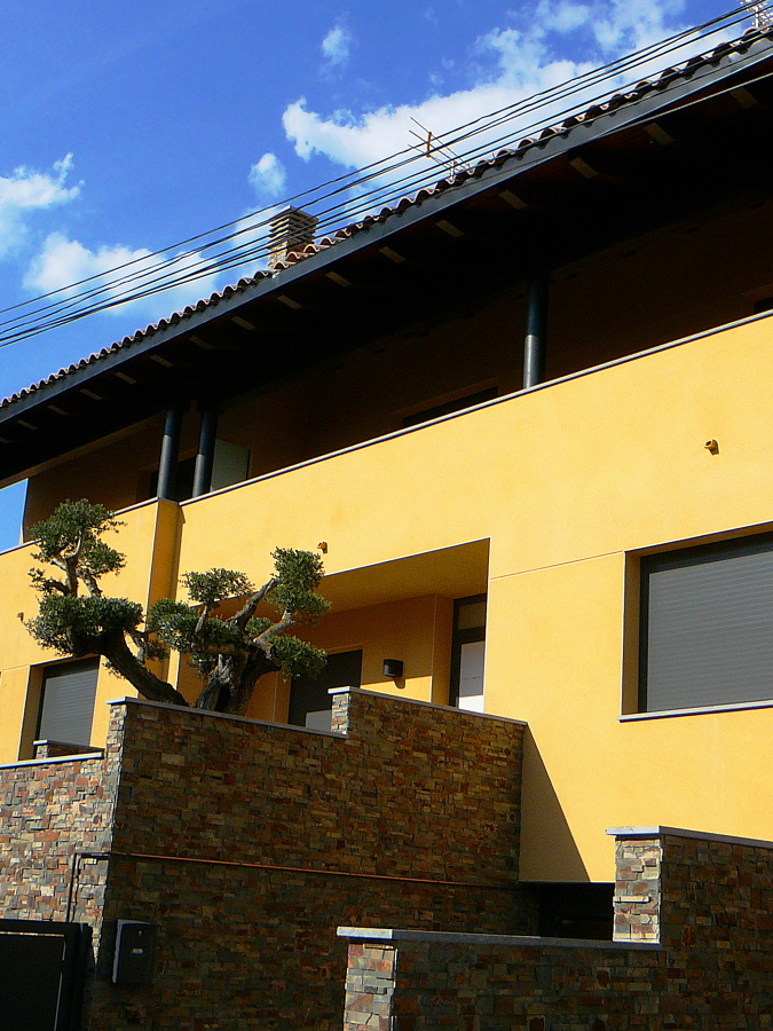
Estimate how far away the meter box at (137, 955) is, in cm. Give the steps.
Opposite edges: (137, 921), (131, 983)
True span: about 40.6 cm
Span in the image = sqrt((137 - 131)^2 + (983 - 921)^2) = 62 px
Focal length: about 1390 px
Distance from the camera = focal length * true span / span in the image = 1390 * 40.6 / 62 = 910.2 cm
